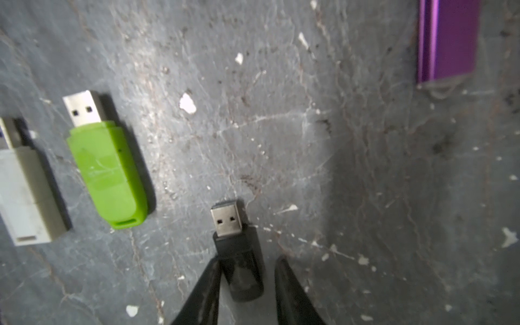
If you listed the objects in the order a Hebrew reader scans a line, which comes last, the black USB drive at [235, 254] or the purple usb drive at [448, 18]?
The black USB drive.
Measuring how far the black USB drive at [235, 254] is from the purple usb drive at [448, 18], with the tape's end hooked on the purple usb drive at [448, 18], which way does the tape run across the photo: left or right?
Left.
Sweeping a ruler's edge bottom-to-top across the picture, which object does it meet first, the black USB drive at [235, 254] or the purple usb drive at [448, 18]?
The black USB drive.
